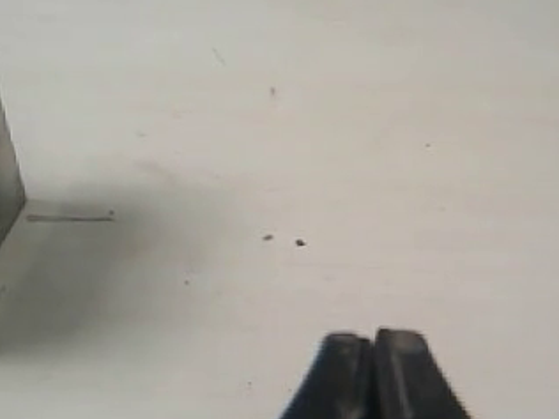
Question: Tell me the distance from the camera to the point at (57,214).
1: 26.3 centimetres
2: 15.7 centimetres
3: 44.3 centimetres
Answer: 3: 44.3 centimetres

Question: Check whether the distance from the camera to the point at (195,41) exceeds 30 centimetres.
1: No
2: Yes
Answer: 2: Yes

Question: What distance separates the point at (331,80) from the camera?
1: 52.9 centimetres
2: 28.3 centimetres
Answer: 1: 52.9 centimetres

